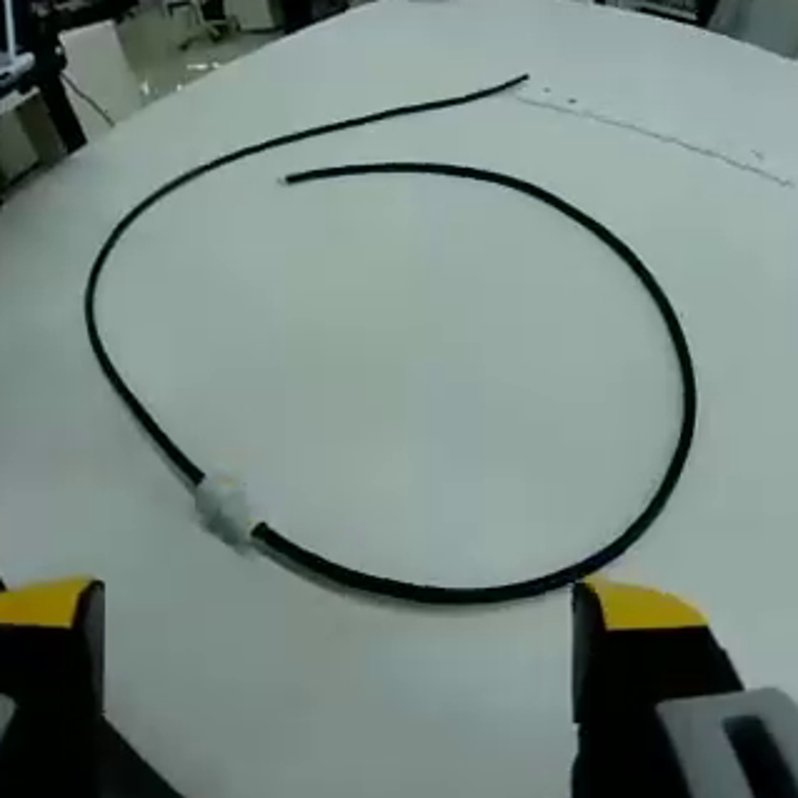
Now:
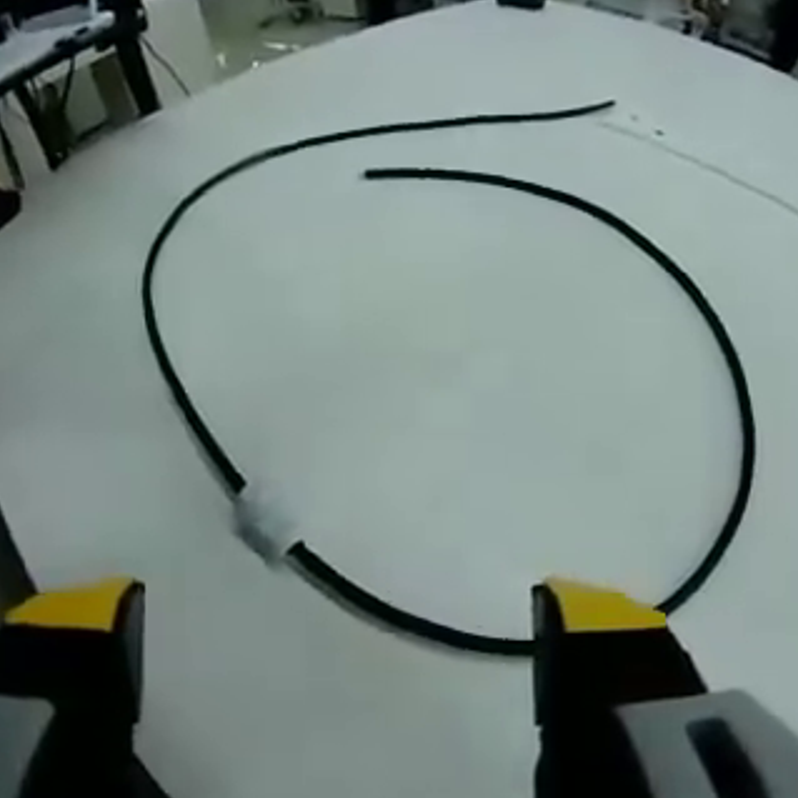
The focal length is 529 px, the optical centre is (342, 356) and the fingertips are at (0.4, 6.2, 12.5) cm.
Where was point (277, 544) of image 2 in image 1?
[241, 528]
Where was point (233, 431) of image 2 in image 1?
[190, 433]
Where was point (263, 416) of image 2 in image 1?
[218, 415]
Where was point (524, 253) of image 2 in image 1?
[450, 233]
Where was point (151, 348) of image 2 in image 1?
[101, 369]
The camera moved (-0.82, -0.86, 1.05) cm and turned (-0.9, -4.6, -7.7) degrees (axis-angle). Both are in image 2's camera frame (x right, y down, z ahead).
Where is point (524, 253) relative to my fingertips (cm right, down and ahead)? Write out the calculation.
Match in image 1: (450, 233)
Lens distortion: too large to triangulate
Depth by eye ≈ 31.3 cm
Right of the camera ≈ 11.4 cm
Down from the camera ≈ -6.4 cm
Offset = (right, down, depth) - fingertips = (11.4, -6.4, 31.3) - (0.4, 6.2, 12.5) = (11.0, -12.6, 18.8) cm
Between the fingers? no
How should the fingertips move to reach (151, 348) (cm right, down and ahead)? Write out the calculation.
Match in image 1: (101, 369)
Lens distortion: too large to triangulate
Depth by eye ≈ 29.7 cm
Right of the camera ≈ -11.2 cm
Down from the camera ≈ -0.4 cm
Offset = (right, down, depth) - fingertips = (-11.2, -0.4, 29.7) - (0.4, 6.2, 12.5) = (-11.6, -6.6, 17.2) cm
Between the fingers? no
